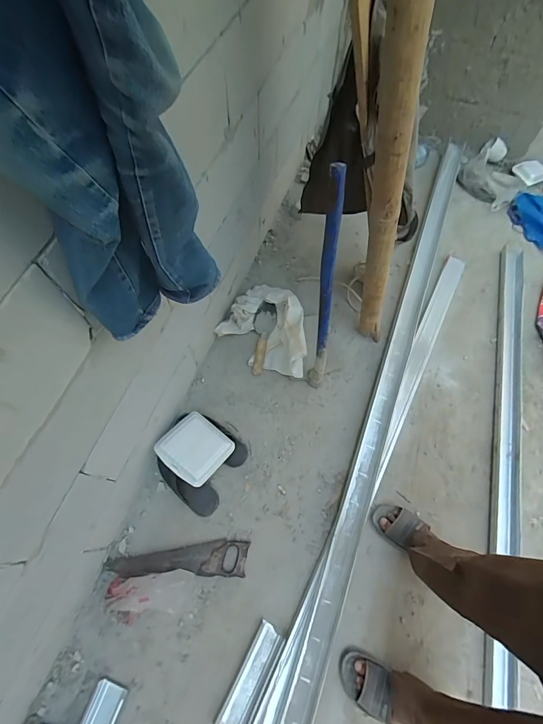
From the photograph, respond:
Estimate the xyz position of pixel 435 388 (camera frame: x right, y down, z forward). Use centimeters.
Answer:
(60.8, 9.9, 131.1)

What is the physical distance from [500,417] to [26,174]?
4.785 ft

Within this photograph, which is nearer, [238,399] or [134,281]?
[134,281]

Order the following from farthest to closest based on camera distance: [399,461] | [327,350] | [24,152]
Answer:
1. [327,350]
2. [399,461]
3. [24,152]

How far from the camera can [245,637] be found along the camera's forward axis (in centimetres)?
98.5

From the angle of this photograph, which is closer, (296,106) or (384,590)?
(384,590)

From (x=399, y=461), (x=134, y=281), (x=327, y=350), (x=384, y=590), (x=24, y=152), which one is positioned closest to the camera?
(x=24, y=152)

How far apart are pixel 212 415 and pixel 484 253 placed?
1347 mm

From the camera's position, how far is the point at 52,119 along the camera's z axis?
300mm

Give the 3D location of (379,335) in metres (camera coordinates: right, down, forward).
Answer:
(0.417, -0.100, 1.361)

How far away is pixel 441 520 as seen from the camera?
3.666 feet

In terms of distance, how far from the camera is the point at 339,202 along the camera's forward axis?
709 mm

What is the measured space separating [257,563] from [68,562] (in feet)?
1.643

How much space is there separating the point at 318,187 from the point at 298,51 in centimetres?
47.1

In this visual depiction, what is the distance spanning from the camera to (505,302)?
144.7cm

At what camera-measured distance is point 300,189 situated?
5.544 feet

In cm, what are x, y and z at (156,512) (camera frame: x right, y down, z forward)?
(-35.0, 45.9, 108.1)

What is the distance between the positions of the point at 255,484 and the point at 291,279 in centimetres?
82.5

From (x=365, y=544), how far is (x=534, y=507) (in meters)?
0.571

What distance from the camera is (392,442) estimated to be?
120.1cm

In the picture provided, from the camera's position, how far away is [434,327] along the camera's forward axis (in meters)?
1.396

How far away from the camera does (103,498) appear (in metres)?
0.930

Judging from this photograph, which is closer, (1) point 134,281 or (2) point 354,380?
(1) point 134,281
